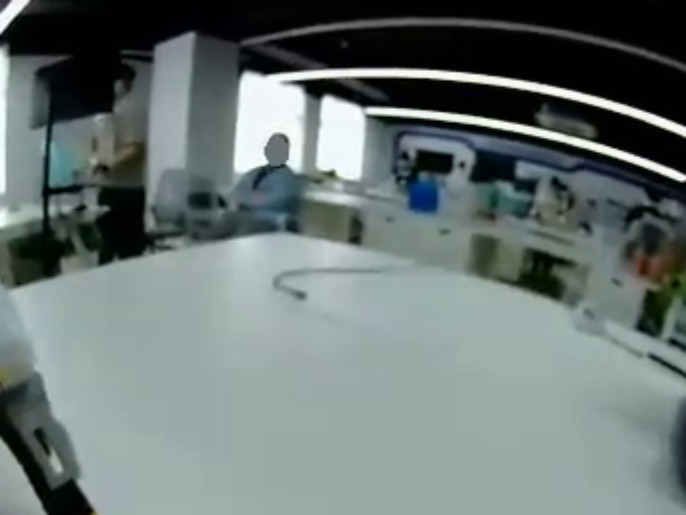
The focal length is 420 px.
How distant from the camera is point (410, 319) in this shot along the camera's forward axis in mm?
689

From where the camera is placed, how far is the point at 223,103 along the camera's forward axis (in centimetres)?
395.8

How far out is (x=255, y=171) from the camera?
2.939m

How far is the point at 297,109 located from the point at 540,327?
5117 millimetres

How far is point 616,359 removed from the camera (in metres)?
0.666

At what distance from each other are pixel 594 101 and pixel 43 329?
5.147 m

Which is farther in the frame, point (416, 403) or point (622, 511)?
point (416, 403)

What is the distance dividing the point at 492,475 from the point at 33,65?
459.4 centimetres

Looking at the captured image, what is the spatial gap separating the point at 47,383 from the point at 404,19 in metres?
3.948

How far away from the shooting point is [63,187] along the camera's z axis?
5.655 feet

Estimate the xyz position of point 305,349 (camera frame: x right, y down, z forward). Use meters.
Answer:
(-0.047, 0.116, 0.525)

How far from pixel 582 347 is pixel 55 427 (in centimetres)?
80.5

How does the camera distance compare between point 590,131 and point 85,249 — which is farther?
point 590,131

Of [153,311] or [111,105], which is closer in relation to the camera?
[153,311]

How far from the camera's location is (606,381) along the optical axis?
558mm

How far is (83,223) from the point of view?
6.740 ft

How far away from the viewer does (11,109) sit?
293.0cm

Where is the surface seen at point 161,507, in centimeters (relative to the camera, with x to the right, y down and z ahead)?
(-12.4, 16.7, 23.3)

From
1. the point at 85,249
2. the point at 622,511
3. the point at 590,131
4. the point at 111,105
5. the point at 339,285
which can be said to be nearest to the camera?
the point at 622,511

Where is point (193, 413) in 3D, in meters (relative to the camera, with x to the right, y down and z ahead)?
(-0.137, 0.140, 0.352)

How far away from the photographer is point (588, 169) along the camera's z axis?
15.221ft

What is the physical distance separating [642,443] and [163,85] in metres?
4.398

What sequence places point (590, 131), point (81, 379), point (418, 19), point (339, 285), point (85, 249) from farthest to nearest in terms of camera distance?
1. point (590, 131)
2. point (418, 19)
3. point (85, 249)
4. point (339, 285)
5. point (81, 379)
